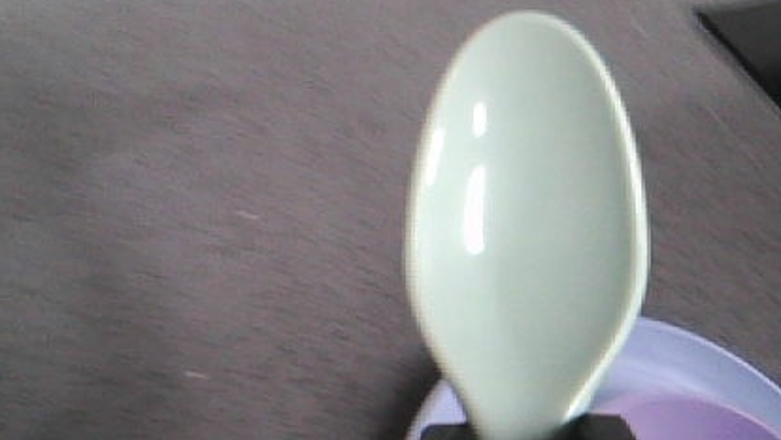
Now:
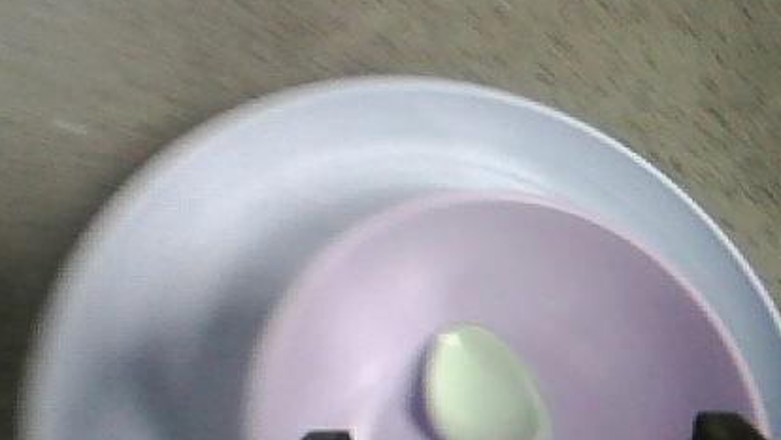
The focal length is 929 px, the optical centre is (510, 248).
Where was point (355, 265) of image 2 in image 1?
hidden
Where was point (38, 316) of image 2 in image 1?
hidden
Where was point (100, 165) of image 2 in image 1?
hidden
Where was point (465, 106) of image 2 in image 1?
[681, 345]
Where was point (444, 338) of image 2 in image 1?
out of view
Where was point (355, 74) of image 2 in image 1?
hidden
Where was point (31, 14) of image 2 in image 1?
hidden
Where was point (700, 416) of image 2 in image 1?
on the gripper
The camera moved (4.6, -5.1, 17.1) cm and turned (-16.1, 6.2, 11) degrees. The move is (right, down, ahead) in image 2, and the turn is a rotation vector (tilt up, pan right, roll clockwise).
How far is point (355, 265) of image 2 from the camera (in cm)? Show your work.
Same point in image 1: hidden, so can't triangulate
Depth by eye ~ 26.1 cm
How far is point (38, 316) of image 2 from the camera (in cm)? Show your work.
Same point in image 1: hidden, so can't triangulate
Depth by eye ~ 26.7 cm
